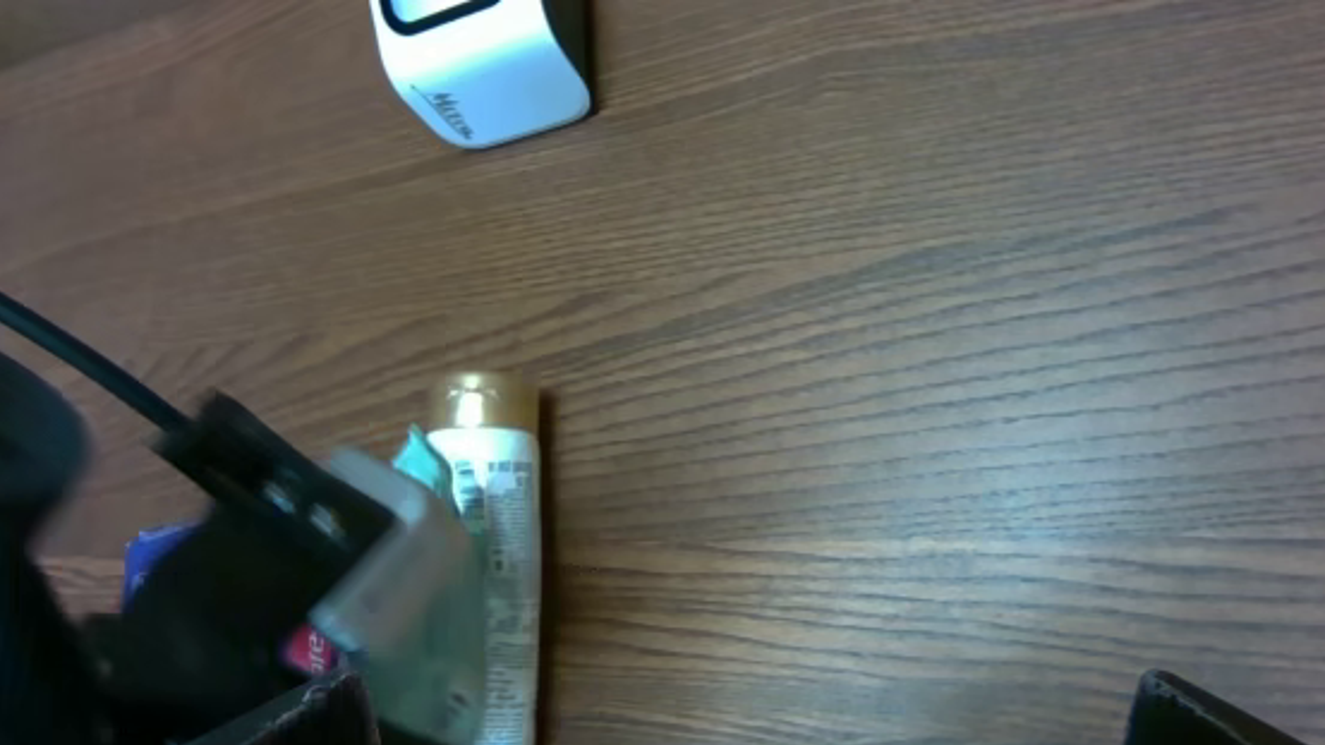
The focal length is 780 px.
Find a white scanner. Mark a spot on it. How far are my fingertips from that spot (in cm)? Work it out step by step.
Where the fingertips would meet: pixel (743, 713), depth ≈ 9.5 cm
White scanner: pixel (482, 58), depth ≈ 35.3 cm
Ahead = object depth - fingertip depth = 35.3 - 9.5 = 25.8 cm
Right of the fingertips ≈ -12.0 cm
Down from the fingertips ≈ -20.4 cm
Distance = √(ahead² + right² + down²) = √(25.8² + (-12.0)² + (-20.4)²) = 35.0 cm
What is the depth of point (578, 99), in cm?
38.1
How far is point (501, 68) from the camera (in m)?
0.357
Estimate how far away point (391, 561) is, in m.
0.197
